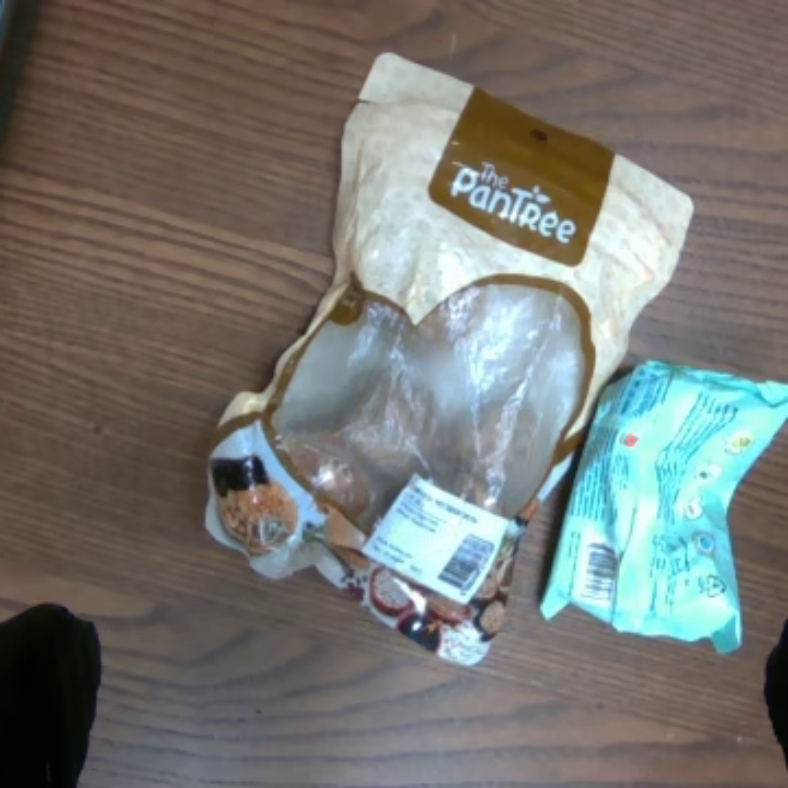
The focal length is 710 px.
**Question:** Distance between end-effector fingertips and the teal packet at (684, 427)? Measure in millimeters. Say it as you would aloud.
**Answer:** two hundred nineteen millimetres

**Question:** fingers to the beige Pantree snack bag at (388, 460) how far
Measure in millimeters. Say it as you would aloud.
**Answer:** one hundred eighty-two millimetres

